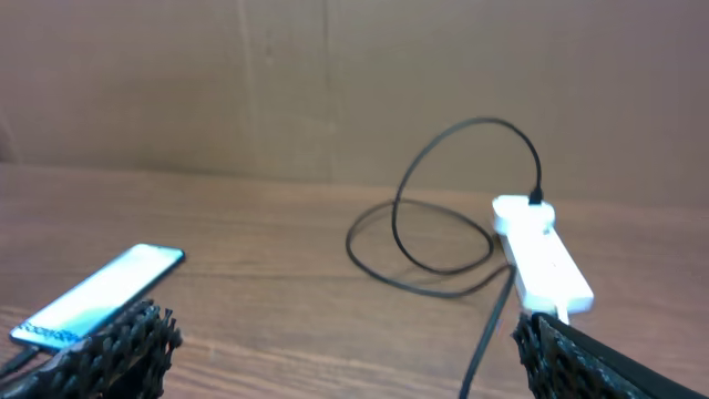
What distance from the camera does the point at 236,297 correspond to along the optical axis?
38.0cm

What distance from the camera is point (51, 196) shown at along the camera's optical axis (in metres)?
0.625

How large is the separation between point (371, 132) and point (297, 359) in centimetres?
39.5

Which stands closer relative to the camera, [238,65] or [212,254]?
[212,254]

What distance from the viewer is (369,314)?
0.354 meters

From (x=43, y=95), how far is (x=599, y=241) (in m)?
1.034

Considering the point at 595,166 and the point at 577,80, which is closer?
the point at 577,80

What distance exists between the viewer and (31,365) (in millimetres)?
306

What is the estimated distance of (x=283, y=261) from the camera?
437 mm

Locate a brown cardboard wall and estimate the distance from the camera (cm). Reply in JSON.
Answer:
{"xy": [332, 77], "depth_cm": 57.8}

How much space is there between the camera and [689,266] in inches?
16.12

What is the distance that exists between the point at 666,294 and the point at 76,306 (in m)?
0.606

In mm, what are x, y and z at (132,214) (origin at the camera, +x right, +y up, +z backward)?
(-341, -26, -557)

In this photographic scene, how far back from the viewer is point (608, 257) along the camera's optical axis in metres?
0.428

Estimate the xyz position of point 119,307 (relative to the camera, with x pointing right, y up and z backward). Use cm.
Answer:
(-23.3, -11.0, -35.8)

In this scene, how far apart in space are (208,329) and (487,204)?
431 mm

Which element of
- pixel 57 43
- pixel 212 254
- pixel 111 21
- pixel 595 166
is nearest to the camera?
pixel 212 254

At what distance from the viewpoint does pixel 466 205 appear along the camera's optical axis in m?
0.560
